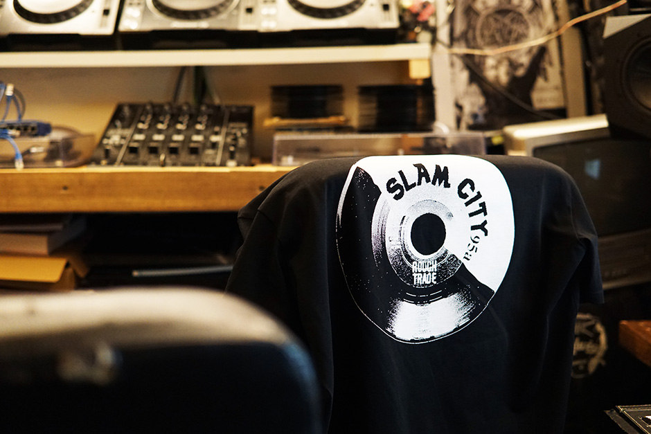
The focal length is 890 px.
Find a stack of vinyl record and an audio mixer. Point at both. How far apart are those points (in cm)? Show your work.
Stack of vinyl record: at (396, 108), depth ≈ 200.4 cm
Audio mixer: at (176, 135), depth ≈ 193.9 cm
Offset across the image ≈ 48.8 cm
Depth offset = 200.4 − 193.9 = 6.5 cm
Distance = √(offset across the image² + depth offset²) = √(48.8² + 6.5²) = 49.2 cm
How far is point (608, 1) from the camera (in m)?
1.994
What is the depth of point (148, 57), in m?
1.930
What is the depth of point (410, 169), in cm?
122.1
